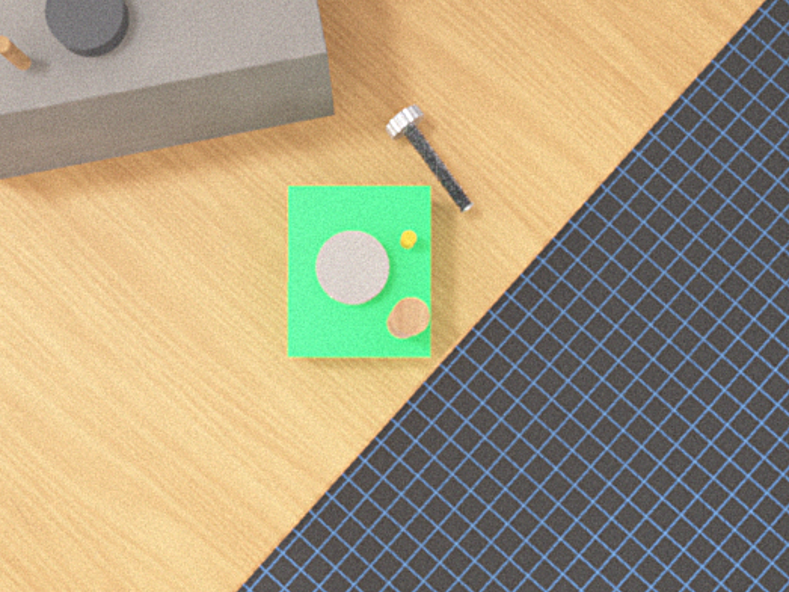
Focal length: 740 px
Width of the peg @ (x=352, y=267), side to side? 1.3 in
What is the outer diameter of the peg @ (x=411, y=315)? 0.5 in
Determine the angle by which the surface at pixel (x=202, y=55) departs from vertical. 90°
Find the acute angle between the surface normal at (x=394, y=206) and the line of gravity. 0°
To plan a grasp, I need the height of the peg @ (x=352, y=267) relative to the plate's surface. 0.3 in
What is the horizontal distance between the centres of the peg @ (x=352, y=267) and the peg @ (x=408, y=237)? 1.1 in
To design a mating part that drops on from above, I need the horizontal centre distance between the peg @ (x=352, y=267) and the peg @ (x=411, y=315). 1.3 in
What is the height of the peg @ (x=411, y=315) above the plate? 2.4 in
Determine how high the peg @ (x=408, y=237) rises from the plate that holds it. 0.5 in
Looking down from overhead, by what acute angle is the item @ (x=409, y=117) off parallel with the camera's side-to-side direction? 54°
